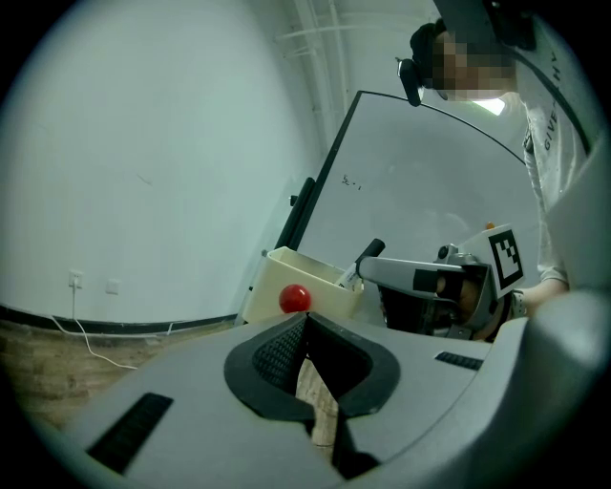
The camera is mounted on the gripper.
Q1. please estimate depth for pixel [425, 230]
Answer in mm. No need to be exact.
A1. 240 millimetres.

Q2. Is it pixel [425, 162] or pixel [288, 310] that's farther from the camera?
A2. Pixel [425, 162].

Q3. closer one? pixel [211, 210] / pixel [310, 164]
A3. Pixel [211, 210].

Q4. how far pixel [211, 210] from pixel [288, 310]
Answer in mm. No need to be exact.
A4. 1270 millimetres.

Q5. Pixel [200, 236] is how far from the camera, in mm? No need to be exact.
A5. 1043 millimetres.

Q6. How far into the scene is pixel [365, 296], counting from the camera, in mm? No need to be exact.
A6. 224 millimetres.

